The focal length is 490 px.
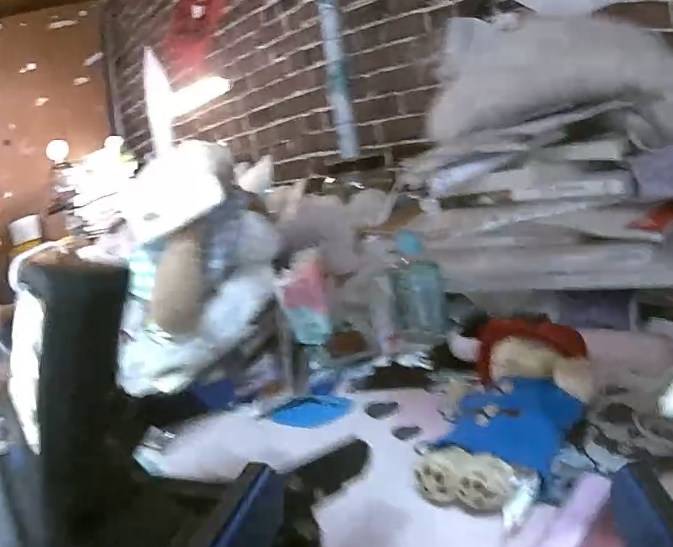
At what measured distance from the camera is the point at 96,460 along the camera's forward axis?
5.09 inches

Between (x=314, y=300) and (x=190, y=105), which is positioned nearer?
(x=314, y=300)

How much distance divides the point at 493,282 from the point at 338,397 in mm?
178

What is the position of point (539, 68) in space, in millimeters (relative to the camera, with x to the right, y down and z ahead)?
(224, -250, 499)

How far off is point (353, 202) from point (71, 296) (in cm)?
59.5

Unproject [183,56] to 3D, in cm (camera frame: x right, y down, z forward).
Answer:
(-48.6, -65.2, 130.7)

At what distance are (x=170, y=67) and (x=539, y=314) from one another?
1.400 m

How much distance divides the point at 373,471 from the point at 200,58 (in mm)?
1272

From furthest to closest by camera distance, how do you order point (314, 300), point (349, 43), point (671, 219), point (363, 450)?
point (349, 43) > point (314, 300) > point (671, 219) > point (363, 450)

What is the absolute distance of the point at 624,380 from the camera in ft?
1.041

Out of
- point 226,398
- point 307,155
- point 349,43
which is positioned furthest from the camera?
point 307,155

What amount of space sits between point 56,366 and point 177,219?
0.311 m

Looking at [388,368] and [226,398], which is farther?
[388,368]

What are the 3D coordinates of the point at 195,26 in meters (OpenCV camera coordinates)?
(-0.435, -0.706, 1.227)

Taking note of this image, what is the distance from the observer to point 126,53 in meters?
1.560

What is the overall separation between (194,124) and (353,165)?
0.805 metres

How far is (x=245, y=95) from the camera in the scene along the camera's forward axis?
3.793 ft

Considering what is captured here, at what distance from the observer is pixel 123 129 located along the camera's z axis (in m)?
1.717

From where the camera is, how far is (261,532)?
97 mm

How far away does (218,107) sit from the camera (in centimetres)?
124.7

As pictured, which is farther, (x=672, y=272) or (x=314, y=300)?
(x=314, y=300)

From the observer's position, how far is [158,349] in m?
0.443

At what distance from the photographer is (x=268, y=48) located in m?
1.052
